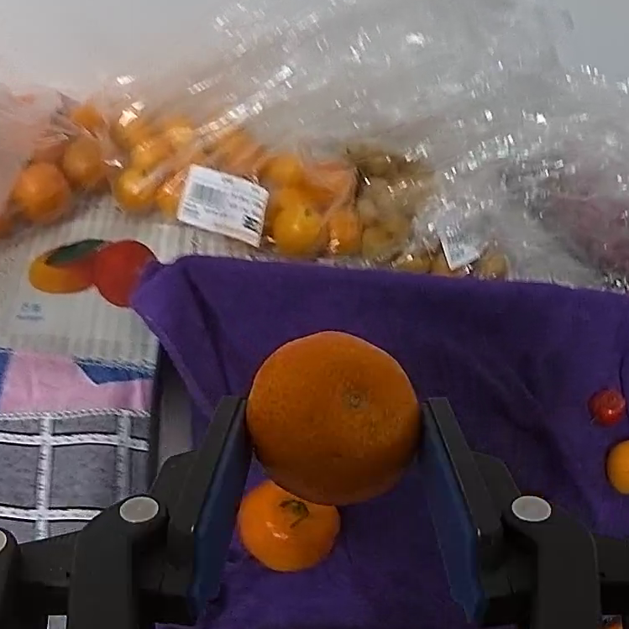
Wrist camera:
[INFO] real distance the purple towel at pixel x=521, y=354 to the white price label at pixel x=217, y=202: 21.3 centimeters
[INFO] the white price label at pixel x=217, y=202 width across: 3.6 centimeters
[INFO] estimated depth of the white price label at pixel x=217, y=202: 31.0 centimeters
